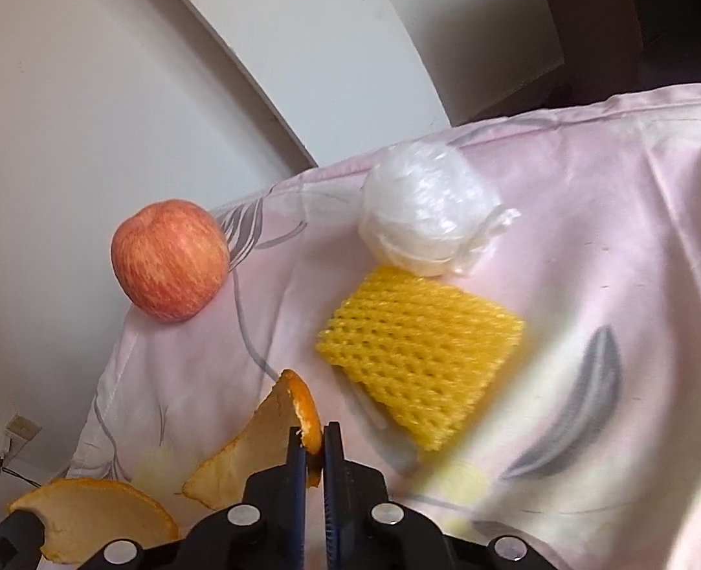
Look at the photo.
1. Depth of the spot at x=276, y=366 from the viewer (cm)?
19.2 cm
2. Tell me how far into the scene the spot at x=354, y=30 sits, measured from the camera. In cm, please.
56.1 cm
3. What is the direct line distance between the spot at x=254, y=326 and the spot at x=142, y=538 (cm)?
13.0 cm
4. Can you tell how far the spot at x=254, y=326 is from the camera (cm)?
22.0 cm
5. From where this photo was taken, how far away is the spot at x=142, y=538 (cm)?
11.8 cm
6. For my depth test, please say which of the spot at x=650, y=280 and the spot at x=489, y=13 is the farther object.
the spot at x=489, y=13
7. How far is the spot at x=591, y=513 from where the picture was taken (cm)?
9.3 cm
